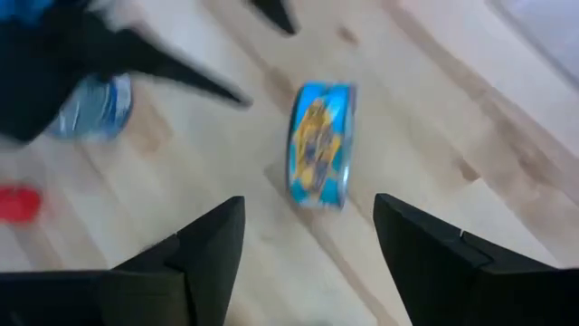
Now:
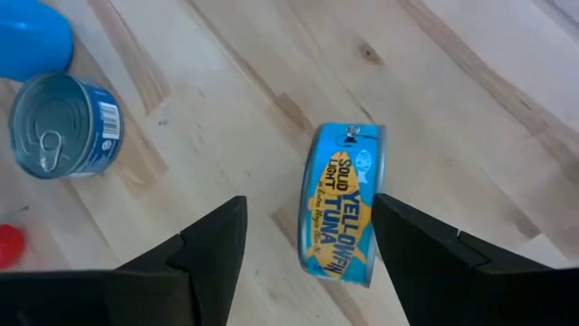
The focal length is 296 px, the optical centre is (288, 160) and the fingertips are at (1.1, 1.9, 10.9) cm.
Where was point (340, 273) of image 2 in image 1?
[319, 191]
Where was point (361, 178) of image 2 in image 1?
[332, 119]
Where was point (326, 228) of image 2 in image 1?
[307, 156]
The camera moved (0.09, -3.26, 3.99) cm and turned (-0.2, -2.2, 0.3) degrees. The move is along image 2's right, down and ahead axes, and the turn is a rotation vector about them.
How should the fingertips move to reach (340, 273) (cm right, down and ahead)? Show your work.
Same point in image 1: (319, 191)
Lens distortion: small
Without the rotation = (319, 191) rotated by (0.2, 2.2, -0.3) degrees = (331, 190)
Parallax in y = 190 − 273 = -83 px
Pixels from centre = 190 − 160 = 30 px
Depth = (focal length × move down − pixels from centre × move ahead) ÷ parallax = (296 × (-3.26) − 30 × 3.99) ÷ (-83) = (-964.96 − 119.7) ÷ (-83) = -1084.66 ÷ (-83) = 13.1 cm
Right of the camera = (x − centre x) × depth ÷ focal length = (340 − 288) × 13.1 ÷ 296 = 2.3 cm
Down from the camera = (y − centre y) × depth ÷ focal length = (273 − 160) × 13.1 ÷ 296 = 5.0 cm
Offset = (right, down, depth) − fingertips = (2.3, 5.0, 13.1) − (1.1, 1.9, 10.9) = (1.2, 3.1, 2.2) cm
Would the fingertips close on that exact spot? no
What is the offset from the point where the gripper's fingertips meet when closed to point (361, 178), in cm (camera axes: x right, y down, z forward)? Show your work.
Same point in image 1: (332, 119)
Lens distortion: small
Without the rotation = (332, 119) rotated by (0.2, 2.2, -0.3) degrees = (343, 117)
Parallax in y = 117 − 178 = -61 px
Pixels from centre = 117 − 160 = -43 px
Depth = (focal length × move down − pixels from centre × move ahead) ÷ parallax = (296 × (-3.26) − (-43) × 3.99) ÷ (-61) = (-964.96 − (-171.57)) ÷ (-61) = -793.39 ÷ (-61) = 13.0 cm
Right of the camera = (x − centre x) × depth ÷ focal length = (361 − 288) × 13.0 ÷ 296 = 3.2 cm
Down from the camera = (y − centre y) × depth ÷ focal length = (178 − 160) × 13.0 ÷ 296 = 0.8 cm
Offset = (right, down, depth) − fingertips = (3.2, 0.8, 13.0) − (1.1, 1.9, 10.9) = (2.1, -1.1, 2.1) cm
Would the fingertips close on that exact spot? no
